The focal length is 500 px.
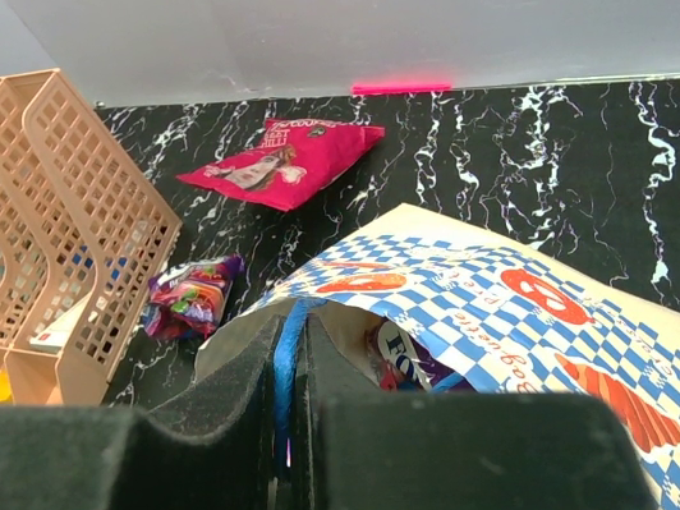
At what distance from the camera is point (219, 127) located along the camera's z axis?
858 millimetres

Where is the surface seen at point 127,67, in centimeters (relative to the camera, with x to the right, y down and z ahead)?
(-39.9, -35.2, 92.7)

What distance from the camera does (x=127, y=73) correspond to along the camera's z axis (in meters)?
0.942

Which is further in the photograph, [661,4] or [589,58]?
[589,58]

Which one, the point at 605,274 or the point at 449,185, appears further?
the point at 449,185

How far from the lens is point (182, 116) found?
90.7 cm

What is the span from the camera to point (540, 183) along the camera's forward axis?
0.620 m

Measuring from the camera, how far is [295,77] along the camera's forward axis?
0.846m

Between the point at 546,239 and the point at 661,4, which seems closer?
the point at 546,239

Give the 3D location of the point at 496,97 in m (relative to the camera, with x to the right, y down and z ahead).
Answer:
(0.221, -0.222, 0.724)

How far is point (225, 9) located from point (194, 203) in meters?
0.306

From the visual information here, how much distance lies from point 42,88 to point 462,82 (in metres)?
0.562

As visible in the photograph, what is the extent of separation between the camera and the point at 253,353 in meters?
0.107

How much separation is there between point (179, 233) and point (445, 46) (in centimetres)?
47.2

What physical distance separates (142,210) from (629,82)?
0.667m

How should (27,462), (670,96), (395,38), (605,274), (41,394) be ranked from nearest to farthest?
(27,462), (605,274), (41,394), (670,96), (395,38)

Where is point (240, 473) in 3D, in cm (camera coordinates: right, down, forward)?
(-1.3, 2.9, 6.6)

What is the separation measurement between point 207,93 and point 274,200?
45.8cm

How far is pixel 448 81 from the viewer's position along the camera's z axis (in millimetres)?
770

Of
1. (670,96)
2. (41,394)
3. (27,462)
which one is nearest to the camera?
(27,462)

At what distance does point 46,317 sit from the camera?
24.04 inches

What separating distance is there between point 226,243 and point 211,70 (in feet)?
1.210

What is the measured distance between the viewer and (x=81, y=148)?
55.8cm
